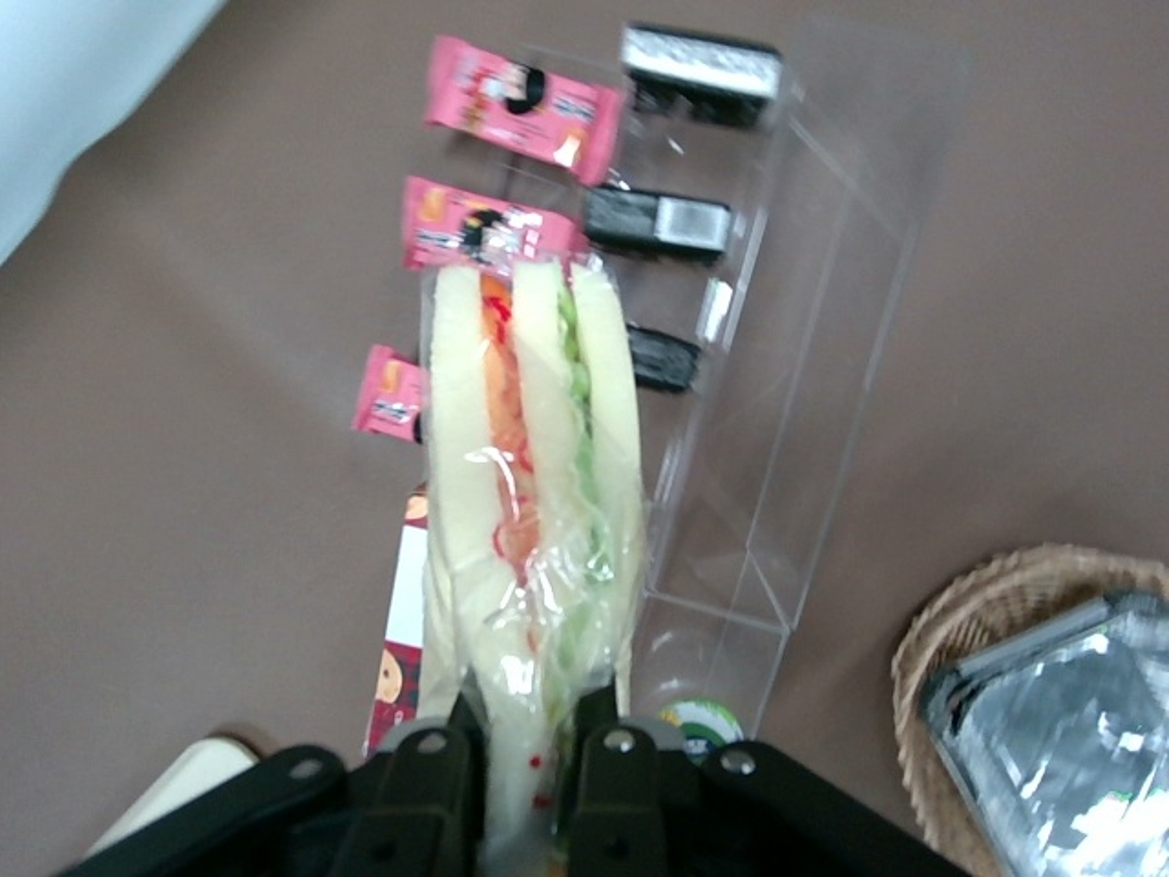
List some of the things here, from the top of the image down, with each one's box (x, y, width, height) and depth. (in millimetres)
- clear plastic container: [444, 18, 522, 716]; 500 mm
- pink snack packet: [426, 37, 195, 149]; 419 mm
- pink snack packet: [402, 177, 177, 92]; 433 mm
- pink snack packet: [351, 345, 73, 97]; 450 mm
- woven wicker basket: [891, 544, 278, 333]; 483 mm
- white plastic object: [90, 736, 168, 119]; 568 mm

